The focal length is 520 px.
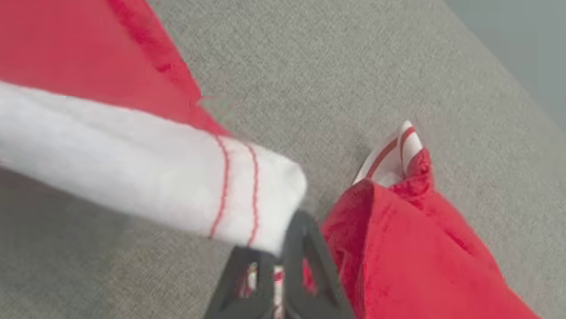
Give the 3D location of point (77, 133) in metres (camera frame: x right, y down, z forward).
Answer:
(-0.040, -0.005, 0.101)

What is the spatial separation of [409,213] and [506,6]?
1.865ft

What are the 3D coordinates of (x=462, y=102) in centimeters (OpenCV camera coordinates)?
(11.7, -3.7, 34.5)

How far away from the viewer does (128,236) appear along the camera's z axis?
0.669ft

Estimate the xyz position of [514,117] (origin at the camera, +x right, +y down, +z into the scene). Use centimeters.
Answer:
(16.3, -2.9, 37.0)

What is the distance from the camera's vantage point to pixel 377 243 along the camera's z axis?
211 millimetres

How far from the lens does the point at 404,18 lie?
34.9cm

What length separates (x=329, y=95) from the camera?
28.6 cm

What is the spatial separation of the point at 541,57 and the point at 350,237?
0.608m

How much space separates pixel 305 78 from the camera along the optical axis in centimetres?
28.3

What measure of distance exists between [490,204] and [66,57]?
25.4 cm

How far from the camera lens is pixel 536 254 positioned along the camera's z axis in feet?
1.076

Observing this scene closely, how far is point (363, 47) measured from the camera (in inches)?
12.47

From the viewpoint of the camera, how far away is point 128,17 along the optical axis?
0.724 ft

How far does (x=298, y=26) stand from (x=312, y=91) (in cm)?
4.1

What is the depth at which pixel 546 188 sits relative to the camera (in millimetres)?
358

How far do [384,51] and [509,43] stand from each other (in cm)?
47.2

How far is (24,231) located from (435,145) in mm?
228
